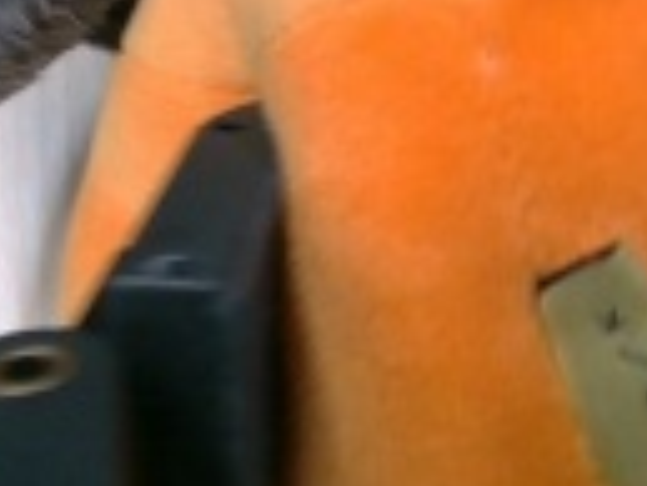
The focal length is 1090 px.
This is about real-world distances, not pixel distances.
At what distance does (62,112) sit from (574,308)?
0.528ft

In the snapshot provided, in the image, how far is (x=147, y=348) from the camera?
0.072m

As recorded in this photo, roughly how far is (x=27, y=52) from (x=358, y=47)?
0.241 feet

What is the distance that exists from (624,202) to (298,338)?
0.026 metres

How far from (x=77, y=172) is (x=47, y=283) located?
0.075 feet

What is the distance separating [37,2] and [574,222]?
0.082 metres

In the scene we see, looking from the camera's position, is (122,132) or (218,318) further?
(122,132)

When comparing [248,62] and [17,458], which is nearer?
[17,458]

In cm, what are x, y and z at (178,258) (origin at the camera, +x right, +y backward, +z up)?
(-0.9, -7.4, -0.1)

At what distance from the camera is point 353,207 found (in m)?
0.080

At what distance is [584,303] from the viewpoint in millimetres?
79

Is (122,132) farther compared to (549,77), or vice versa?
(122,132)

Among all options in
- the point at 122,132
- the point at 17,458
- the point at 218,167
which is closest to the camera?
the point at 17,458

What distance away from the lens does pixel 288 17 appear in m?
0.084

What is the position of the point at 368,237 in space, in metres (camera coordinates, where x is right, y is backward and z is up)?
(0.003, -0.080, 0.000)

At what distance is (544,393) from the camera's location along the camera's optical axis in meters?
0.080

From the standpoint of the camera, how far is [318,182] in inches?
3.20

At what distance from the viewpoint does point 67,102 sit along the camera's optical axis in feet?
0.728

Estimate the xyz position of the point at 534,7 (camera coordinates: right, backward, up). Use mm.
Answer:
(16, -79, 17)

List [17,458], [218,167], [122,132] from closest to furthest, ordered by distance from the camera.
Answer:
[17,458]
[218,167]
[122,132]

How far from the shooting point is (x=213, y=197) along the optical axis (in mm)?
82

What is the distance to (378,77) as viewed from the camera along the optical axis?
8.0cm
